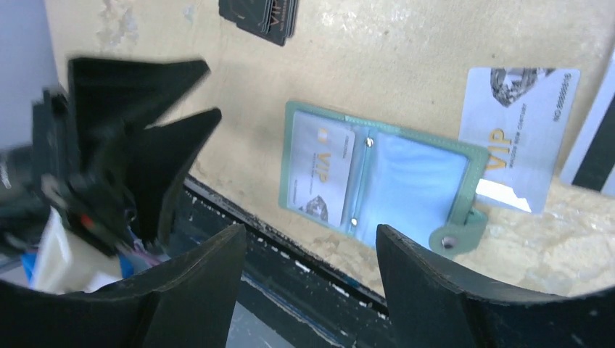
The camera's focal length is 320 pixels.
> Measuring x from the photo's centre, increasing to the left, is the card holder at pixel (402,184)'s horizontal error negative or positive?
negative
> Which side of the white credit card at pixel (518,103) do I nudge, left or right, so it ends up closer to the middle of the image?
right
